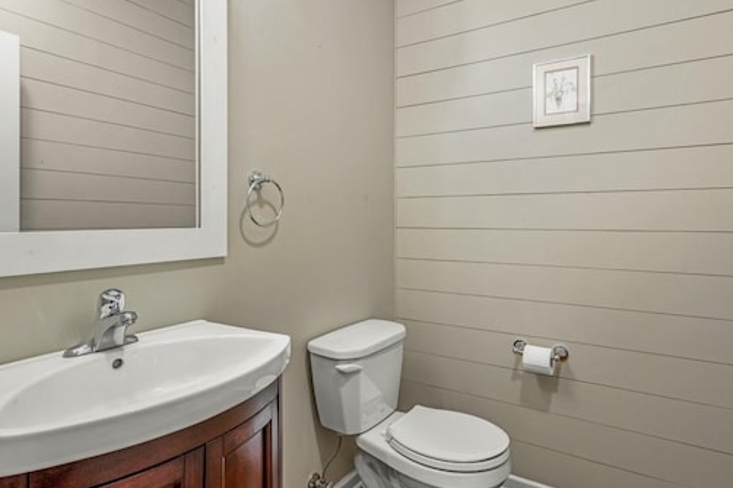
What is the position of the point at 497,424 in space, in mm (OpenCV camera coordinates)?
(565, 773, 1954)

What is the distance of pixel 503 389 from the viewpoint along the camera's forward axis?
193 centimetres

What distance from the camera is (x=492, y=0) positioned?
73.2 inches

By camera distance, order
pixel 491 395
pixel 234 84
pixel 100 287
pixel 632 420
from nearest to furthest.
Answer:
pixel 100 287 < pixel 234 84 < pixel 632 420 < pixel 491 395

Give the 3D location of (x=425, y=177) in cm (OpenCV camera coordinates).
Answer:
(28, -32, 209)

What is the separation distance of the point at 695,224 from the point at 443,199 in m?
0.96

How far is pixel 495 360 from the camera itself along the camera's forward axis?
1.94 metres

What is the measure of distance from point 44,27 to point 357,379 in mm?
1339

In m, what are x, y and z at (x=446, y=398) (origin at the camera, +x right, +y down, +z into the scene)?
(0.37, 0.71, 2.09)

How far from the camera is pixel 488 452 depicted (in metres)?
1.45

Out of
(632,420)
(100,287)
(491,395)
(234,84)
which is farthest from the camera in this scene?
(491,395)

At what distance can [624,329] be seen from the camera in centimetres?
166

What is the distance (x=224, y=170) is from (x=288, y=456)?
3.37 ft

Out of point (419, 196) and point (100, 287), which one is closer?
point (100, 287)

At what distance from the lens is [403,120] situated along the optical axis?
2.15 m

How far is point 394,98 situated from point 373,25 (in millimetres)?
347

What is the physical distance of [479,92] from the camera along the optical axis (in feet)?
6.28

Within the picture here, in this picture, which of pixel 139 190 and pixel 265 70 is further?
pixel 265 70

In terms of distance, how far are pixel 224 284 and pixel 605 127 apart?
147 cm

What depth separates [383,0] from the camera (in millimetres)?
2051

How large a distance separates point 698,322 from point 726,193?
45 cm

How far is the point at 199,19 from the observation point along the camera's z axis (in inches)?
50.9

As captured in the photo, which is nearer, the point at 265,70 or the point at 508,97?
the point at 265,70
